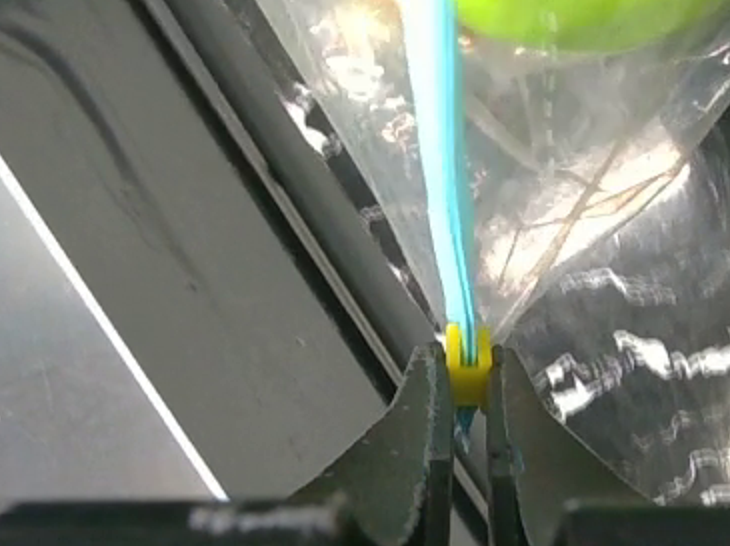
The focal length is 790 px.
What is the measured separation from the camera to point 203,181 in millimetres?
367

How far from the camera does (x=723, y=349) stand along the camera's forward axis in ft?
0.897

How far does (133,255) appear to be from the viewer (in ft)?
1.316

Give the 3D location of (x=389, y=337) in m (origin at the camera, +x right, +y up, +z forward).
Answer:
(0.011, -0.028, 0.347)

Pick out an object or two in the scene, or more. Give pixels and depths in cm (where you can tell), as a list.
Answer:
- zipper [431,11]
- yellow slider [467,375]: 13.0 cm

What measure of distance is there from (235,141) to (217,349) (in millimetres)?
103

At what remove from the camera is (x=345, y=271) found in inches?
13.69

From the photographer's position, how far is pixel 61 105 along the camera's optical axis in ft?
1.289

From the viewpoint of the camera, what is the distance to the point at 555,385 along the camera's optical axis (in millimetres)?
313

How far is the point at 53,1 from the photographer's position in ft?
1.234

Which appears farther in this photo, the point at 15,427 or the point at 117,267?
the point at 15,427

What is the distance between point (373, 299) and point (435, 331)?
1.23 inches

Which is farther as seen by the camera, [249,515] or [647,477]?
[647,477]

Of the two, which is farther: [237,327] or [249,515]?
[237,327]

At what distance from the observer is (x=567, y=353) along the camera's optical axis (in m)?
0.306

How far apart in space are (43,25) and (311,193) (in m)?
0.154

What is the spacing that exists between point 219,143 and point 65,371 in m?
0.178

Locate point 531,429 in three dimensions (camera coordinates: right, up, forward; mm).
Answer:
(21, -20, 98)
